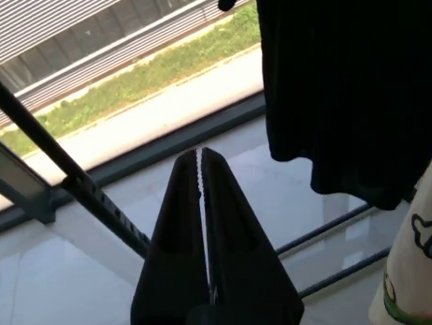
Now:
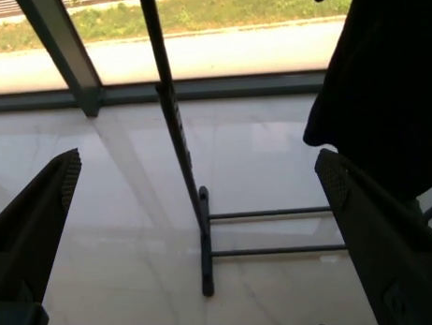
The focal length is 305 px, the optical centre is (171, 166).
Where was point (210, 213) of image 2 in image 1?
hidden
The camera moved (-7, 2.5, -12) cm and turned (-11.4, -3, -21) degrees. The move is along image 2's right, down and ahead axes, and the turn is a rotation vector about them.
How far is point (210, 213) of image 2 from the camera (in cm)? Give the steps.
Same point in image 1: hidden, so can't triangulate
Depth by eye ≈ 109.0 cm
